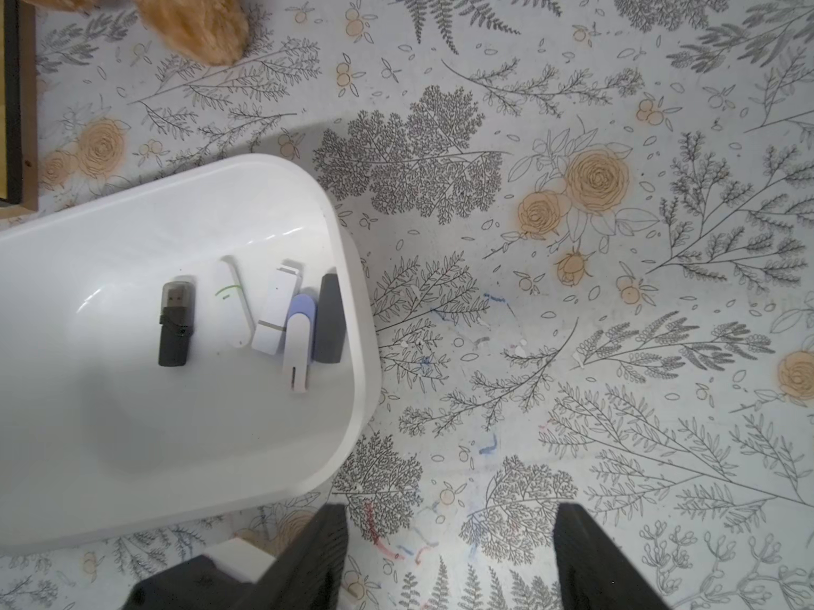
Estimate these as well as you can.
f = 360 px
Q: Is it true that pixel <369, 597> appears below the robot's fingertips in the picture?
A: Yes.
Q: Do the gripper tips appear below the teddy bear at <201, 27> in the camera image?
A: Yes.
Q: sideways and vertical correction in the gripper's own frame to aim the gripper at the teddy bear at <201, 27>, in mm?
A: It's 161 mm to the left and 141 mm up in the gripper's frame.
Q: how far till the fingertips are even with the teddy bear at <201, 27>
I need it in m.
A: Looks like 0.217 m.
